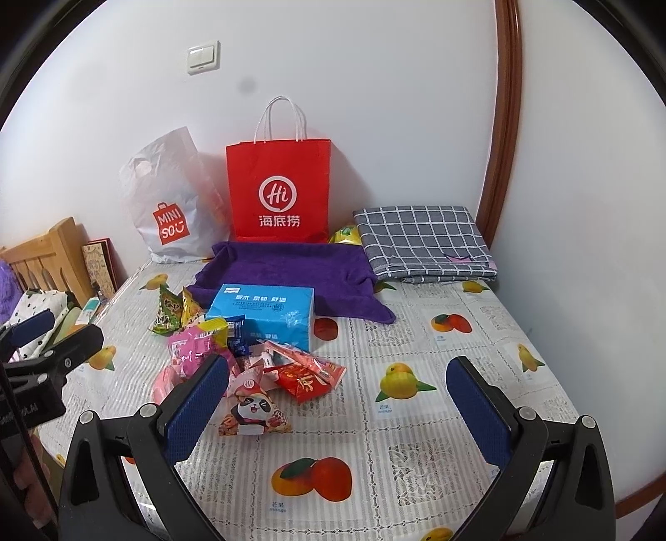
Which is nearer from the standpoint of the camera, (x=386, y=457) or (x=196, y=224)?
(x=386, y=457)

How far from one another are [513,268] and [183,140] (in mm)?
892

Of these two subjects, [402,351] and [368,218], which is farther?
[368,218]

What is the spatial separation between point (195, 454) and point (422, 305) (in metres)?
0.442

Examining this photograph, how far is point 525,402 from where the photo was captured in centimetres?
27.2

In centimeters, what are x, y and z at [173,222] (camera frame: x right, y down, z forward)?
(-39.2, -14.4, 50.7)

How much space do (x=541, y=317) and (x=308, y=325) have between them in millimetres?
574

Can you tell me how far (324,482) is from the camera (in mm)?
207

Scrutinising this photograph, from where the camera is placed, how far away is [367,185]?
2.087 feet

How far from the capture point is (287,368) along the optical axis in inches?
12.10

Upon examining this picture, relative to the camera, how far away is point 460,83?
1.520 feet

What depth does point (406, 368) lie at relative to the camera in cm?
34.5

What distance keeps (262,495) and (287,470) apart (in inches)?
1.66

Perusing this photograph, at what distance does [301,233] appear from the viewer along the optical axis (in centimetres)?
58.4

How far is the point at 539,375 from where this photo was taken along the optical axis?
1.020ft

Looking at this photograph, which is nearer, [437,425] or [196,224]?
[437,425]

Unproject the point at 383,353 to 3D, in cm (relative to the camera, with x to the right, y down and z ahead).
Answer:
(6.8, 10.5, 37.0)
